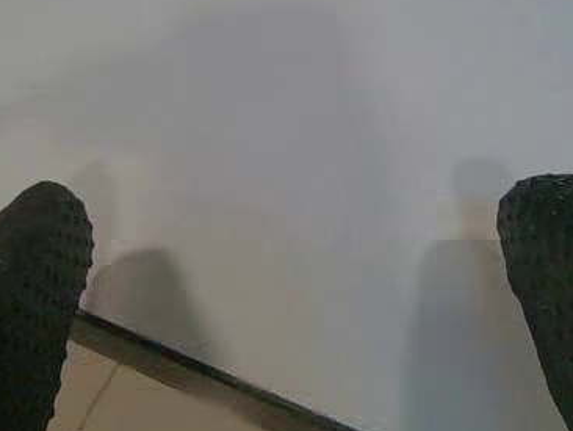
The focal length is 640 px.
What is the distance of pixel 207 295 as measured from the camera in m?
0.11

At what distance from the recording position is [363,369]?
10.0 centimetres

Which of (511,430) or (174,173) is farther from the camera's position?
(174,173)

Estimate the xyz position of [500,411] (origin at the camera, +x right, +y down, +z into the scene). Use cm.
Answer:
(2.9, 2.7, 9.2)

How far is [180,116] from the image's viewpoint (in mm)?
134

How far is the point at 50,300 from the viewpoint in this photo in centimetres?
8.0

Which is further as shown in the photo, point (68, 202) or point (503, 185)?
point (503, 185)

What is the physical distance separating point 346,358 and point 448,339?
0.02 m

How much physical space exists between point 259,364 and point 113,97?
0.07 meters

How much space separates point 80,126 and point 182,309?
51 millimetres

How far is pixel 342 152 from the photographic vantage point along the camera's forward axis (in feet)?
0.42

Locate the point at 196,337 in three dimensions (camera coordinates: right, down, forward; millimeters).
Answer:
(-15, 20, 104)

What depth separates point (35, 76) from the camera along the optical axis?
142mm

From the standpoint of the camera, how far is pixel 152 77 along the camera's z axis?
0.461 ft

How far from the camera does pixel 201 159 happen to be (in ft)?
0.42

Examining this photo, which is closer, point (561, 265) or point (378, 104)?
point (561, 265)

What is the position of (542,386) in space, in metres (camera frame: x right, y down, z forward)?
(0.034, 0.023, 0.090)

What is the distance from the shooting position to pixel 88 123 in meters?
0.13

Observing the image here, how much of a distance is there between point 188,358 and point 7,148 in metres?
0.06

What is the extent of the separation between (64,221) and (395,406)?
54 millimetres
